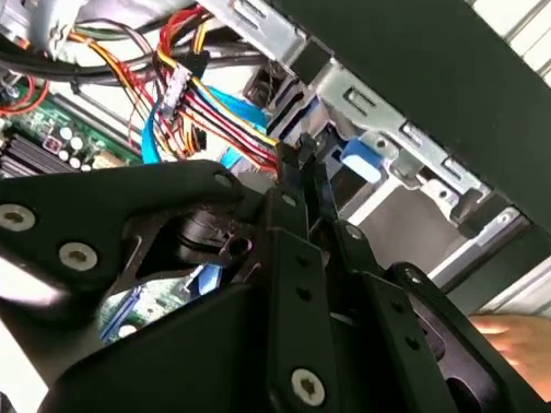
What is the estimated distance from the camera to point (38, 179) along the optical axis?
0.261 feet

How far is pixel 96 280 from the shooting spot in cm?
6.8

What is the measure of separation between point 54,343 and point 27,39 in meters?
0.228

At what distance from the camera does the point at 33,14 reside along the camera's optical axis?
23.0cm

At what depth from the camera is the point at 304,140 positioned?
0.165m

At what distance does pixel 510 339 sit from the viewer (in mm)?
409

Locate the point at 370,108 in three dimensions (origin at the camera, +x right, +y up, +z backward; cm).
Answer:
(3.3, 3.4, -15.0)

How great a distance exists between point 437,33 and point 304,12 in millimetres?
42

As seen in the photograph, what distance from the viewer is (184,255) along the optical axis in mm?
109

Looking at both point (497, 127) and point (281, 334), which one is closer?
point (281, 334)

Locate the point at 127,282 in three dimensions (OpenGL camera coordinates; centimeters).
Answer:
(-3.3, -1.7, -9.6)

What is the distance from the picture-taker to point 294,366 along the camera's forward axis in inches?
2.64

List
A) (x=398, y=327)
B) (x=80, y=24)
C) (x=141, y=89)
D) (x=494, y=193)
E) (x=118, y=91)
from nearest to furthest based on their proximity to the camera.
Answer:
(x=398, y=327) → (x=494, y=193) → (x=141, y=89) → (x=80, y=24) → (x=118, y=91)

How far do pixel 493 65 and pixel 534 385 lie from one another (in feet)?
1.233

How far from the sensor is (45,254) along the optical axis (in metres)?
0.067

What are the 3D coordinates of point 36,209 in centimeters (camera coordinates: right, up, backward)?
(-4.2, 0.0, -7.4)

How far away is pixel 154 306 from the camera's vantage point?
1.300 feet

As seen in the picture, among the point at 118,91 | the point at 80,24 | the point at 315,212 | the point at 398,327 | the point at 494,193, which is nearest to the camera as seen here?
the point at 398,327

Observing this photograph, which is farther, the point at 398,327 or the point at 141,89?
the point at 141,89

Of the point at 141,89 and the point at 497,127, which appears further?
the point at 141,89

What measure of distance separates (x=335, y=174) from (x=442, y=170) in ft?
0.135

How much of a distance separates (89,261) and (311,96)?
0.540 feet
